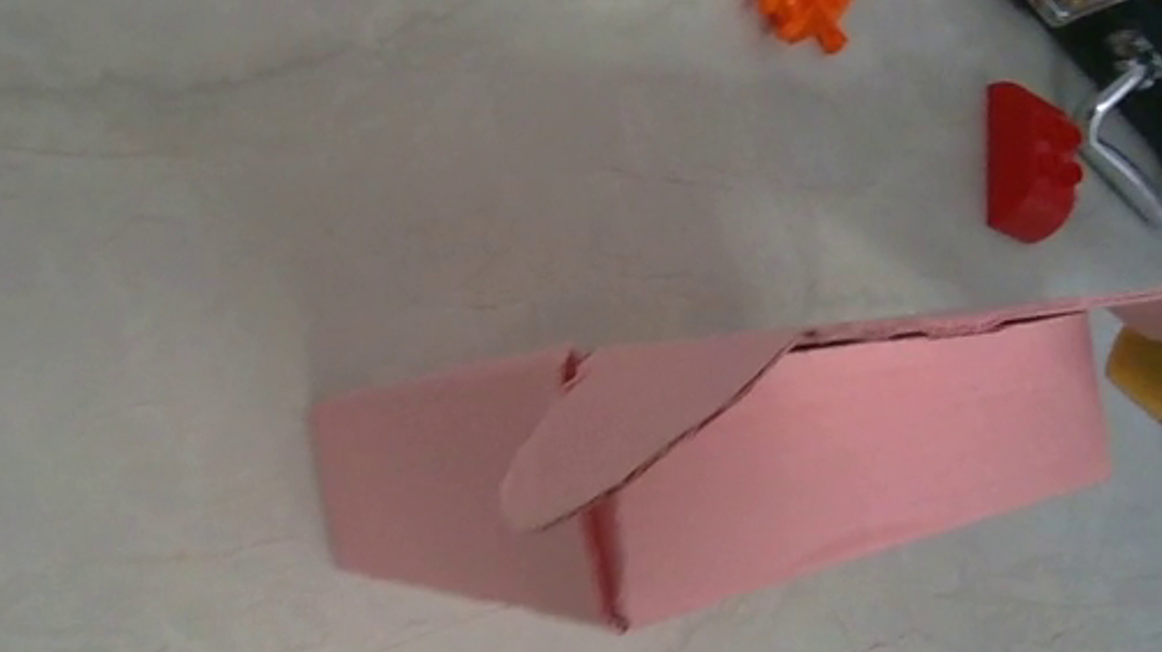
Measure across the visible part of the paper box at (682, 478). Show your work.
True span ≈ 18.0 cm
Opposite edges: (327, 513), (1105, 438)
Span in the image = √((1105 - 327)² + (513 - 438)²) = 782 px
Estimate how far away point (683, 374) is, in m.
0.108
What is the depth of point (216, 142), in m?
0.214
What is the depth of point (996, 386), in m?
0.185
